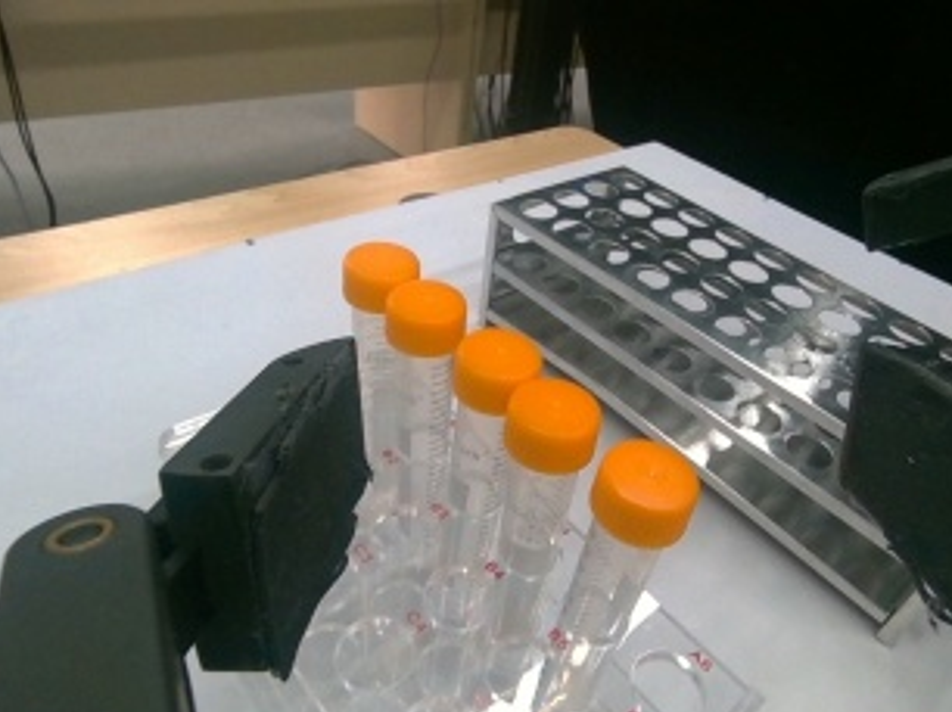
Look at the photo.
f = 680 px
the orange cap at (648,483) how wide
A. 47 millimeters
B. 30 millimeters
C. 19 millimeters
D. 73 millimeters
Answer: C
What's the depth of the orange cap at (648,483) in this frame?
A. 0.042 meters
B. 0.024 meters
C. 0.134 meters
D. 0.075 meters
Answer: C
